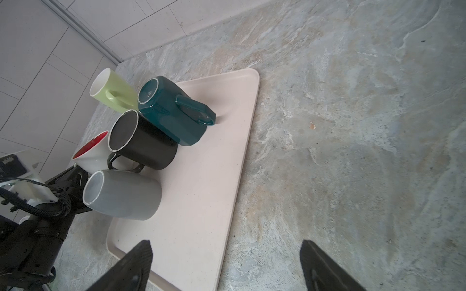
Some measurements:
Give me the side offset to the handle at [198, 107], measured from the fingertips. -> left: 4.9 centimeters
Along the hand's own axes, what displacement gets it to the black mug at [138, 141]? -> left: 15.5 centimeters, then down: 2.2 centimeters, then forward: 20.2 centimeters
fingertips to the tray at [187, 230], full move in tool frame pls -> left: 6.7 centimeters, then down: 14.5 centimeters, then forward: 13.2 centimeters
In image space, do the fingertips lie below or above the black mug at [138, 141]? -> below
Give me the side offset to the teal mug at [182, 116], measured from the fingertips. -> left: 7.9 centimeters
